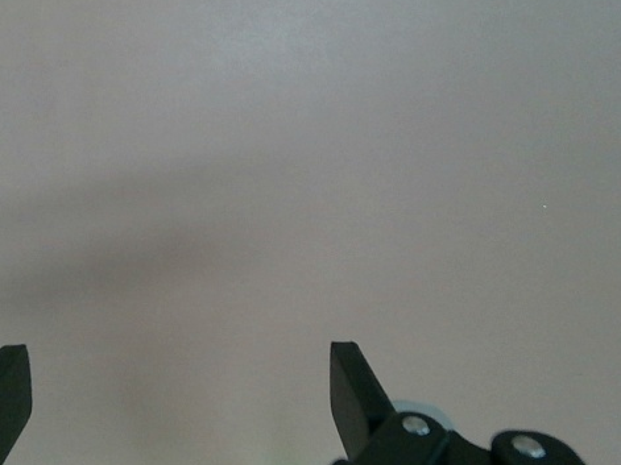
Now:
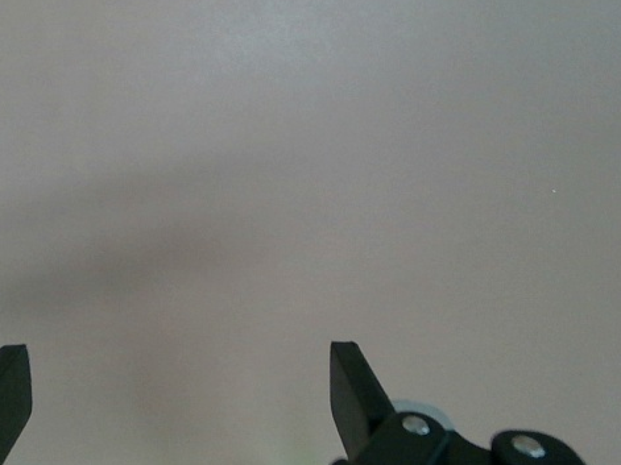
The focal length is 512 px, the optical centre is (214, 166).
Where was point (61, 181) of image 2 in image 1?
[53, 181]
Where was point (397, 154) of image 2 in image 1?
[390, 165]
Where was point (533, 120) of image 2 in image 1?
[525, 135]
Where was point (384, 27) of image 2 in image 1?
[380, 37]
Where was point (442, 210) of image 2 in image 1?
[433, 221]
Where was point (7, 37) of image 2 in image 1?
[4, 36]
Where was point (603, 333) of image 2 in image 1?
[589, 349]
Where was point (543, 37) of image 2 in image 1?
[538, 53]
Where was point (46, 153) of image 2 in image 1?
[40, 153]
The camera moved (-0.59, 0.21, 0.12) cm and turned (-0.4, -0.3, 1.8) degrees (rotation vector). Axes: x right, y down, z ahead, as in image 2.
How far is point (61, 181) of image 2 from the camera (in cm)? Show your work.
Match in image 1: (53, 181)
Lens distortion: small
With the camera's turn undone = (53, 181) rotated by (0.4, 0.3, -1.8) degrees = (56, 182)
Disparity in x = 56 - 61 = -5 px, too small to triangulate
Depth ≈ 62.5 cm
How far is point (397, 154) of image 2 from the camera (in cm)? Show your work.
Match in image 1: (390, 165)
Lens distortion: small
With the camera's turn undone = (390, 165) rotated by (0.4, 0.3, -1.8) degrees = (393, 156)
Disparity in x = 393 - 397 = -4 px, too small to triangulate
Depth ≈ 61.7 cm
